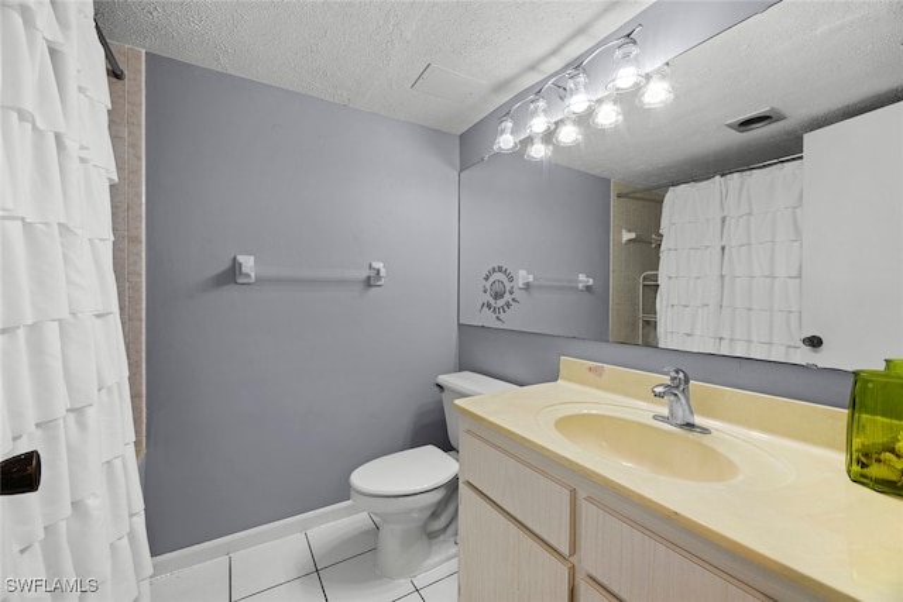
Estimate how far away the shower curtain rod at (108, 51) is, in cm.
122.5
